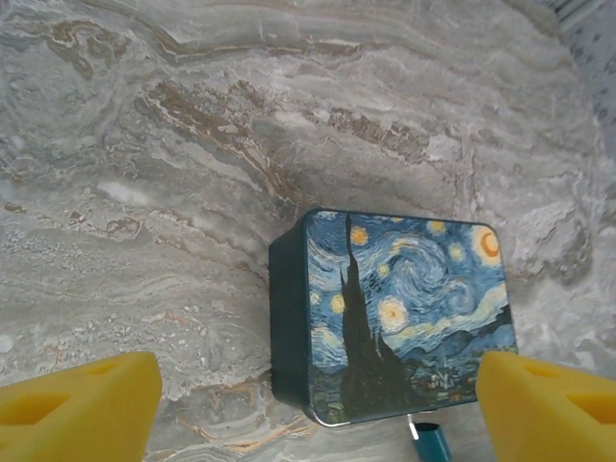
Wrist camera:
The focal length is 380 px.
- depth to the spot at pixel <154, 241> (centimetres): 26.6
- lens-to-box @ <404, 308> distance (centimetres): 25.0
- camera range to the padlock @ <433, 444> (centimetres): 25.3
